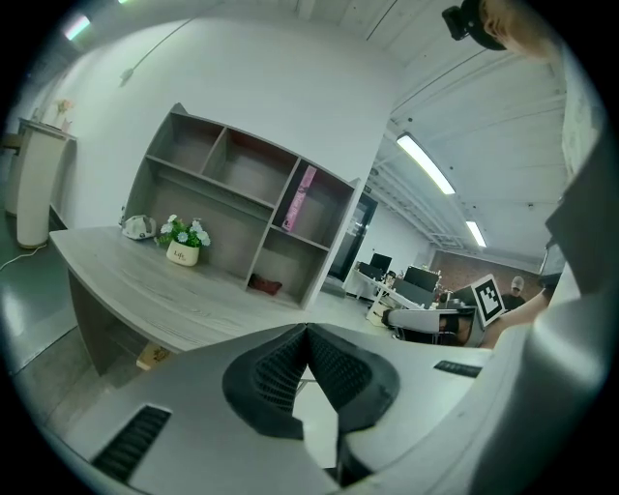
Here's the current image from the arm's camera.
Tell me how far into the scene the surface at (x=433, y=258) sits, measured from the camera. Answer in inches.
167.8 in
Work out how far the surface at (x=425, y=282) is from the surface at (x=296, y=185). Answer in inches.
98.9 in
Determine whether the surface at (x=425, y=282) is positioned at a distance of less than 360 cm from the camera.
yes
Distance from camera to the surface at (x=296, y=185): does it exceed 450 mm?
yes
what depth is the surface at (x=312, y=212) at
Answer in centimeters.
67.6 cm
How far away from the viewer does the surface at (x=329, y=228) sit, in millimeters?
674 mm
